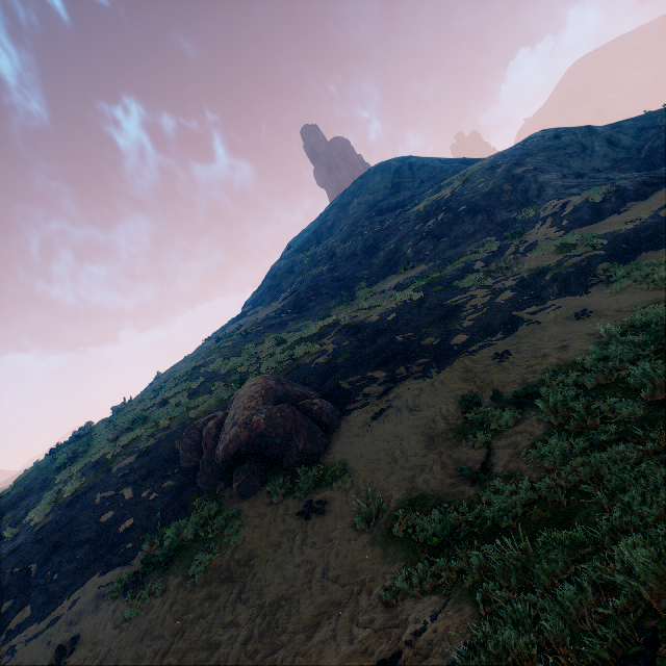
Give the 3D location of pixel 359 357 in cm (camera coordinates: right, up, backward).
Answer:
(106, -98, -1329)

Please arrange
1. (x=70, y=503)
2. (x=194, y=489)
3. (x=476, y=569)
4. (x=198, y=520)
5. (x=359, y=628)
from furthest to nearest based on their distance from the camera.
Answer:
(x=70, y=503), (x=194, y=489), (x=198, y=520), (x=359, y=628), (x=476, y=569)

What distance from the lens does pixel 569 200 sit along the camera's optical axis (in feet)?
57.6

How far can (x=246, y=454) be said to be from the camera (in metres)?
9.98

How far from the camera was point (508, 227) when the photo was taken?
19.4 meters

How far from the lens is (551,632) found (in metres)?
2.05

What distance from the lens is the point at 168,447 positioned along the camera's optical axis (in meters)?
12.9

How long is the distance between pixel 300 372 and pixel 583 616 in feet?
40.7

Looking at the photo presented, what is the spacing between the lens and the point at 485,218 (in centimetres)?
2131

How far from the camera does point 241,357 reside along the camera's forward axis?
19.6 m

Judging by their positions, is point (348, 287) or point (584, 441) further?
point (348, 287)

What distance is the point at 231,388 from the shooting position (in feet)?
53.3

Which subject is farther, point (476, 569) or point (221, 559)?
point (221, 559)

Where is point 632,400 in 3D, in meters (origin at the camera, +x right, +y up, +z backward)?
(4.69, -1.05, -5.22)

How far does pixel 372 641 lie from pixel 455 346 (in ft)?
31.5

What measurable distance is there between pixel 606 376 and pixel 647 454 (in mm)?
2869

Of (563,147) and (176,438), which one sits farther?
(563,147)

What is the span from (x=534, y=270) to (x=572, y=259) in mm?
1341

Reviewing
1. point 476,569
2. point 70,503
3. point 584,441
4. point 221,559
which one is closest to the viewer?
point 476,569

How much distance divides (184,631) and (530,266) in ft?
53.2

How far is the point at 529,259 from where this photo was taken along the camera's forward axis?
15.0 metres

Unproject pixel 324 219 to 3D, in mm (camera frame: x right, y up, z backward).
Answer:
(-1206, 15537, -45406)

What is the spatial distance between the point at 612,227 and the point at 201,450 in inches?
718
